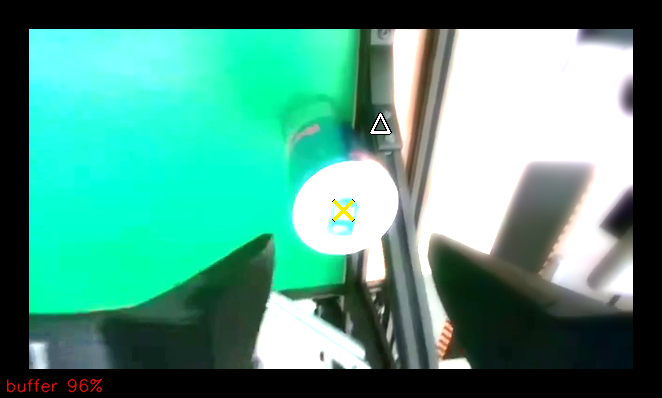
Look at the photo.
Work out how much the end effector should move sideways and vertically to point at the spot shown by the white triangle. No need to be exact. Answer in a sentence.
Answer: Translate 1 in right and 1 in up.
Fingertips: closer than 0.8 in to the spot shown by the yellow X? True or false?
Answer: false
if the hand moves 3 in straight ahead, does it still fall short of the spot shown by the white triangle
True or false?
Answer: true
